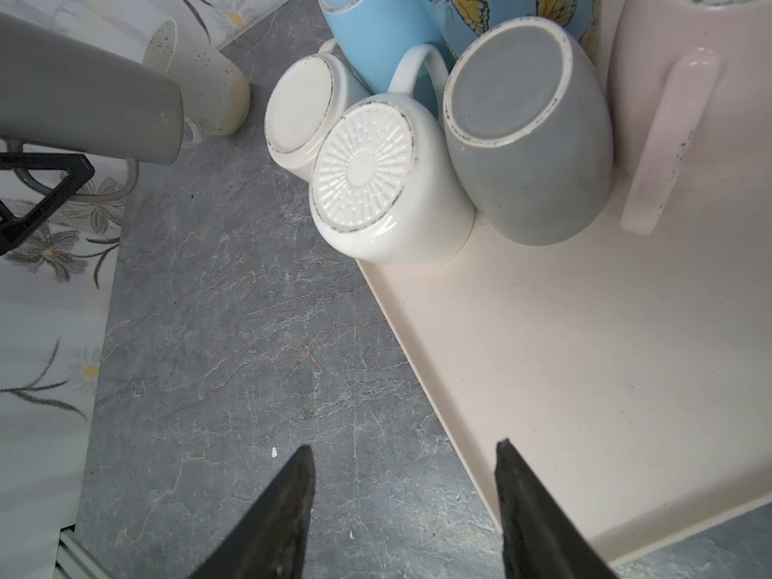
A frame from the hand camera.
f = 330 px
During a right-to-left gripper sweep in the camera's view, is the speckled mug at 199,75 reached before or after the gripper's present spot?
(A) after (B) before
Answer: A
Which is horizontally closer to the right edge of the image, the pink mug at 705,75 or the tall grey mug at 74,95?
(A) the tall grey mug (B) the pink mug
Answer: B
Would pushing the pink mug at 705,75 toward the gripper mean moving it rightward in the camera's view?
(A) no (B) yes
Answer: A
